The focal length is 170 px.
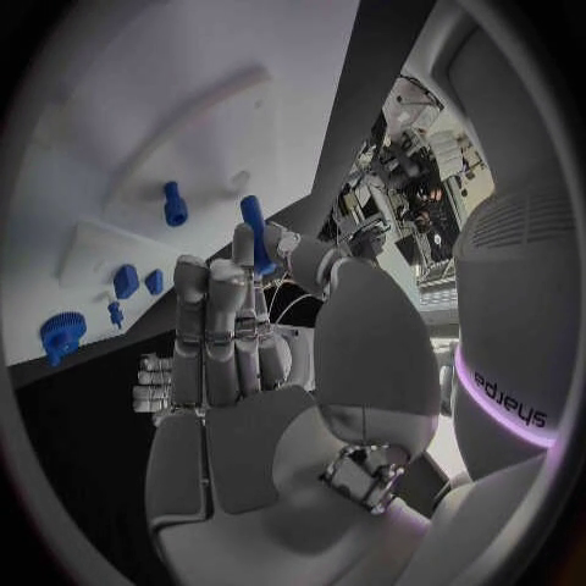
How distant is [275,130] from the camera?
0.088m

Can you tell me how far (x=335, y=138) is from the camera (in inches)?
5.25

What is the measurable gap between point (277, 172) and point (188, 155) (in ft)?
0.278

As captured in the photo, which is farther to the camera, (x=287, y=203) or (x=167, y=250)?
(x=287, y=203)

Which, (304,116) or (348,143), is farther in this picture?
(348,143)

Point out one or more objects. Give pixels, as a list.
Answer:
- blue gear (61, 333)
- blue peg (250, 220)

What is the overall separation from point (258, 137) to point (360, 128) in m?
0.120

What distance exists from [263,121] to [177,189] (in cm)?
6.0

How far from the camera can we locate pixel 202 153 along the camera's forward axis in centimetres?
7.3

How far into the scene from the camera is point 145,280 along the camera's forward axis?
0.132 metres

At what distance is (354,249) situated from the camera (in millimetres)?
1182

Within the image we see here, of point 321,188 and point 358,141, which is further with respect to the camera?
point 321,188

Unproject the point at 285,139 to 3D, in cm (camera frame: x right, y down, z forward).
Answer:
(-0.3, -9.0, 10.1)

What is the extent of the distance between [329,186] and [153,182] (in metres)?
0.235

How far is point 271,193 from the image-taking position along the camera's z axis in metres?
0.162

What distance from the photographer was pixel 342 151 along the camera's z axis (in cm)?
16.0

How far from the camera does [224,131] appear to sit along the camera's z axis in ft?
0.226

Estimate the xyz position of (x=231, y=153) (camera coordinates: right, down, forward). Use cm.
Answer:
(-3.7, -7.1, 8.6)
